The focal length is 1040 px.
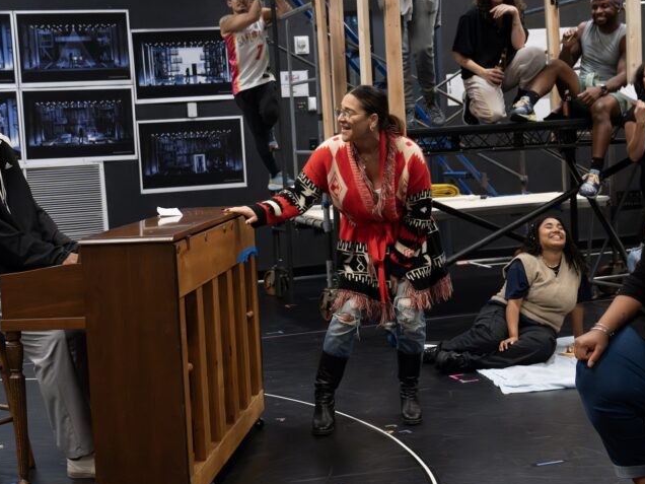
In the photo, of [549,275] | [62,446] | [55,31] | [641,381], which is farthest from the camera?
[55,31]

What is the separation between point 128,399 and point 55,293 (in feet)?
1.50

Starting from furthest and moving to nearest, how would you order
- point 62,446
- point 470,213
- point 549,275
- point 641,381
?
point 470,213, point 549,275, point 62,446, point 641,381

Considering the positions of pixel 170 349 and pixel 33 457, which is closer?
pixel 170 349

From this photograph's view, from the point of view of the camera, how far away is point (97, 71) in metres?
10.5

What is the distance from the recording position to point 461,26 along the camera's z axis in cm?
720

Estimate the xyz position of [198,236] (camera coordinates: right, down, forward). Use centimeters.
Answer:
(-48, -2, 403)

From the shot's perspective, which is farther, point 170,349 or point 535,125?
point 535,125

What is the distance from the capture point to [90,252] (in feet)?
12.0

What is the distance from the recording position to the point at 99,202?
10.5 metres

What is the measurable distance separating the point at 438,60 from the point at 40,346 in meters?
5.24

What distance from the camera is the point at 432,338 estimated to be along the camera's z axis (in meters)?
7.12

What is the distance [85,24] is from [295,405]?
6043 millimetres

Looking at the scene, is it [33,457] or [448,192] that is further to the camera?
[448,192]

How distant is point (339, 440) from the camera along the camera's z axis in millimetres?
4841

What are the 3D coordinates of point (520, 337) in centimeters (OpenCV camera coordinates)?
(119, 57, 618)

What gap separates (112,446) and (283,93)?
23.5 ft

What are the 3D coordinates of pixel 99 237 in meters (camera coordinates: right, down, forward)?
(-0.81, -0.01, 3.79)

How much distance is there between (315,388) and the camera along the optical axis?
5.10 m

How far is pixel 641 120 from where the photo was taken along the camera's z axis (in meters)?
7.06

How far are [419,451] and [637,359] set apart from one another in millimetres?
1620

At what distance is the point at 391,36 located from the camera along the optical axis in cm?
636

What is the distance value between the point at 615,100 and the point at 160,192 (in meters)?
5.04
